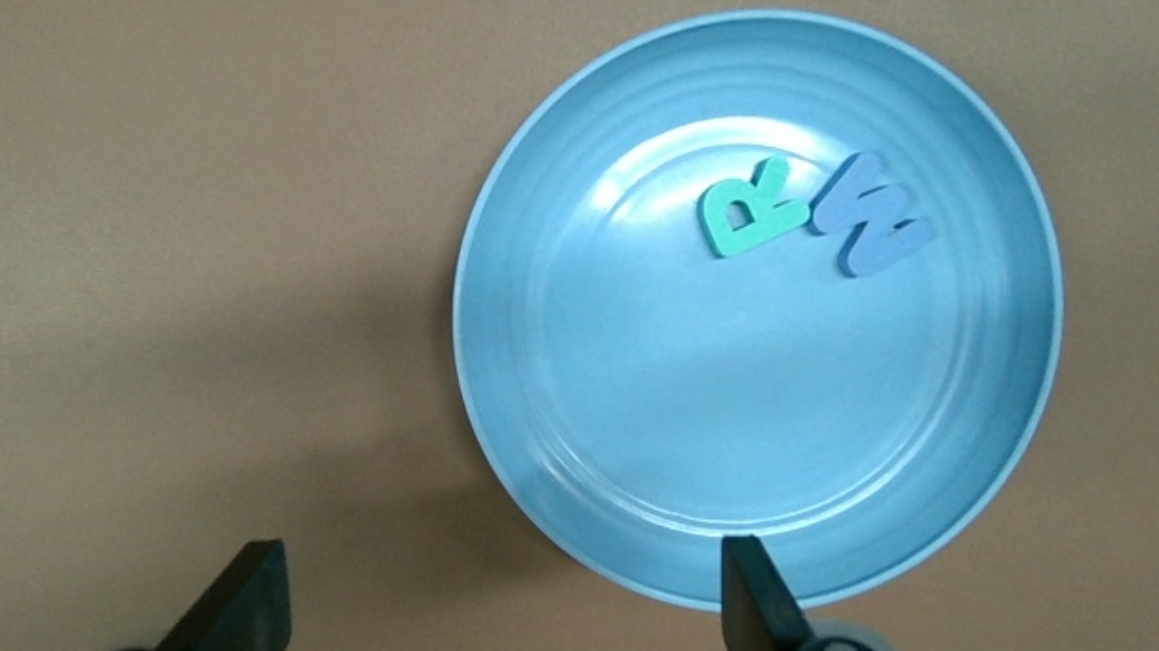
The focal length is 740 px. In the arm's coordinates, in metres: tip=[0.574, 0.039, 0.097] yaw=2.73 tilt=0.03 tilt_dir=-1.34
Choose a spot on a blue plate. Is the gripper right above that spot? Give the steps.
Blue plate: at (760, 295)
Going straight down, the gripper lands at: (524, 433)
Gap right in the picture ≈ 0.081 m
Gap up in the picture ≈ 0.044 m
Picture right, in the arm's axes = (cos(yaw), sin(yaw)) = (cos(2.73), sin(2.73)) = (-0.916, 0.400)
Picture up, in the arm's axes = (-sin(yaw), cos(yaw)) = (-0.400, -0.916)
Move = gap right · picture right + gap up · picture up = 0.081 · (-0.916, 0.400) + 0.044 · (-0.400, -0.916) = (-0.092, -0.008) m
New position = tip + move = (0.574, 0.039) + (-0.092, -0.008) = (0.482, 0.031) m
Distance to move = √((-0.092)² + (-0.008)²) = 0.092 m
Lined up (within 0.02 m)? 0.092 ≥ 0.02, so no
